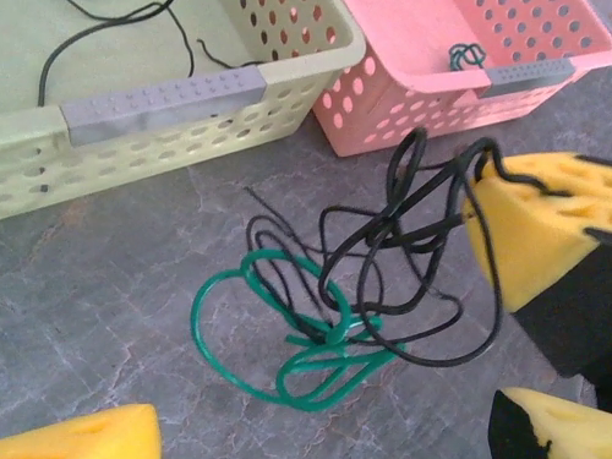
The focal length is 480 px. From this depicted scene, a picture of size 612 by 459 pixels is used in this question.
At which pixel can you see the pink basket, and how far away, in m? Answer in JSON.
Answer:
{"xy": [384, 100], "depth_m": 0.250}

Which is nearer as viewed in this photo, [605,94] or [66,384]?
[66,384]

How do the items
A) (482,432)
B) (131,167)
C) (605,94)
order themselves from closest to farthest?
(131,167)
(482,432)
(605,94)

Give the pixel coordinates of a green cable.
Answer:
(337, 334)

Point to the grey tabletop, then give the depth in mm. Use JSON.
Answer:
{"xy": [78, 333], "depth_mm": 214}

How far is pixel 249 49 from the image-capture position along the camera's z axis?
31.2 cm

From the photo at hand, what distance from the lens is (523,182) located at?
145mm

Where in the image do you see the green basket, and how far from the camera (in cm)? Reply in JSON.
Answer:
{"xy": [115, 149], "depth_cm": 21.1}

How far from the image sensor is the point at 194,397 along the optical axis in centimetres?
21.9

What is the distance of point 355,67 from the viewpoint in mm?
256

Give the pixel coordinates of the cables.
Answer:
[404,247]

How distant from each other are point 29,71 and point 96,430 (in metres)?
0.239

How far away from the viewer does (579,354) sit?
0.475 feet

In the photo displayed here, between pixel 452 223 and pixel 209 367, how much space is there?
0.143 metres

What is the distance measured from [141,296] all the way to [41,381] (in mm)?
54

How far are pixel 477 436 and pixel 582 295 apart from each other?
0.516 feet

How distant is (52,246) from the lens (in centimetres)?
22.6

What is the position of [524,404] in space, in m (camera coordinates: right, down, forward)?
(0.037, 0.030, 0.081)

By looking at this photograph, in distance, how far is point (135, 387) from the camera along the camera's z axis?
213mm

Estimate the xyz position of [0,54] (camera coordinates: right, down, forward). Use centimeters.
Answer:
(-15.9, -9.1, 25.3)

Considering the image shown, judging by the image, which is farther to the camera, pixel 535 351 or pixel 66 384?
pixel 535 351

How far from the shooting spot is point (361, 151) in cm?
30.4
